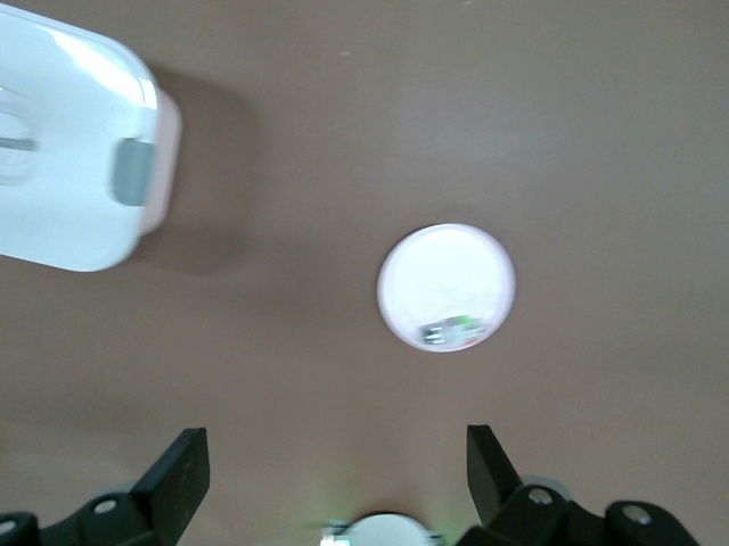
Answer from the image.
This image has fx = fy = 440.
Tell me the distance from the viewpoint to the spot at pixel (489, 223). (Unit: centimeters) 61.9 cm.
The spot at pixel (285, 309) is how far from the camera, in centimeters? 64.1 cm.
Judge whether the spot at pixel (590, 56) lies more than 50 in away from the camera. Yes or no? No.
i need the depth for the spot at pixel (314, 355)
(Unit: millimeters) 657 mm.
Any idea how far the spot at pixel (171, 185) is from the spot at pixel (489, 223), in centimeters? 44.2 cm.
